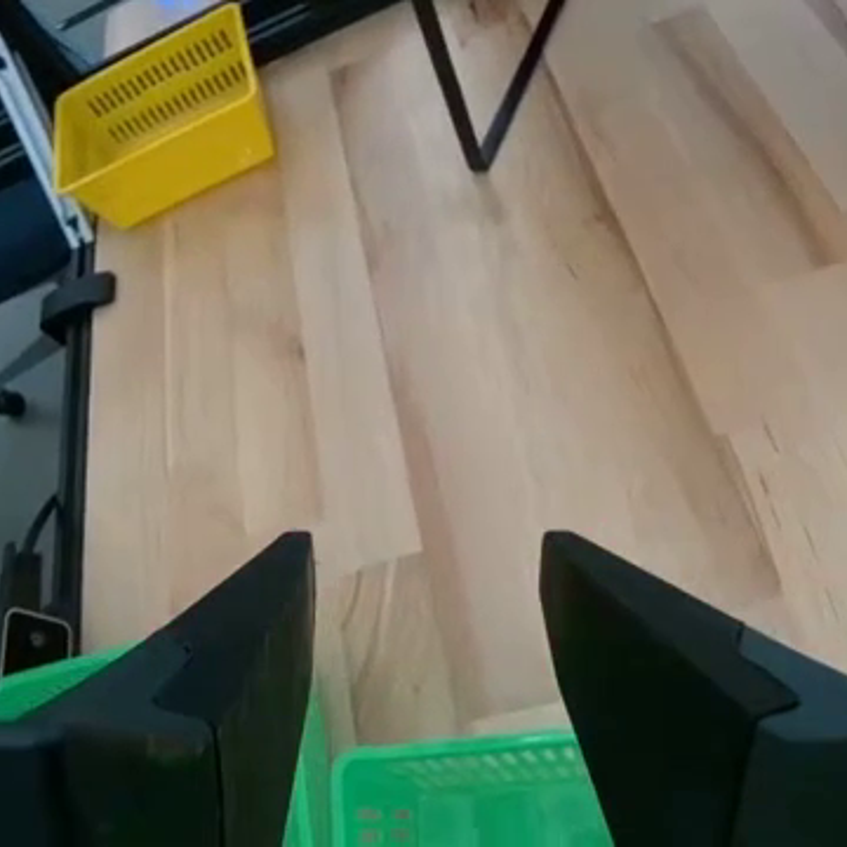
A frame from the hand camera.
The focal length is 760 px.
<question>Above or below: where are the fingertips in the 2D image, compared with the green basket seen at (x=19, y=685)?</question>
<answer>above</answer>
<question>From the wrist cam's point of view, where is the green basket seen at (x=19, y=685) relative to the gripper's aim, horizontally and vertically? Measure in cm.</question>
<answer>left: 16.5, down: 17.1</answer>
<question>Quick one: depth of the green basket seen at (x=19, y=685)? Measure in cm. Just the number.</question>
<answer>33.9</answer>
